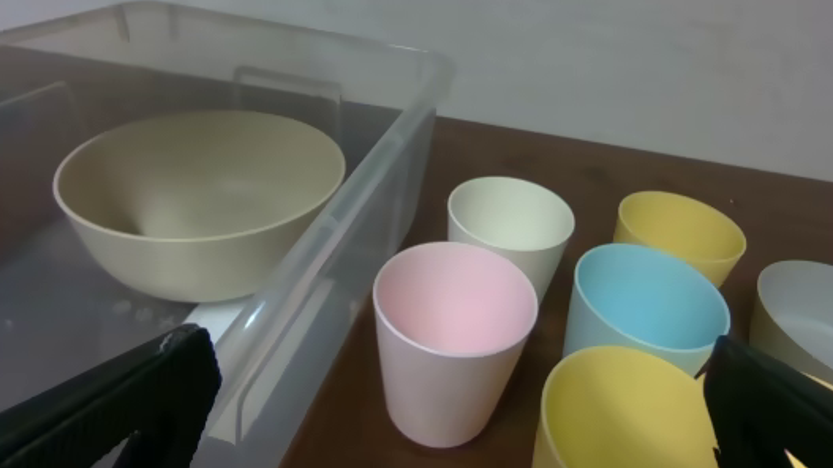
The white bowl @ (193, 190) is out of line with the gripper, and to fix that it must be moved in the image to the right.
to line up with the gripper, the yellow cup @ (667, 222) should go in the frame to the left.
The vertical direction in the picture that takes the pink cup @ (456, 307) to the white bowl @ (193, 190) is up.
To reach the white bowl @ (193, 190), the pink cup @ (456, 307) would have to move horizontally in the image, toward the left.
Vertical direction of the pink cup @ (456, 307) from the yellow cup @ (667, 222) in the frame: down
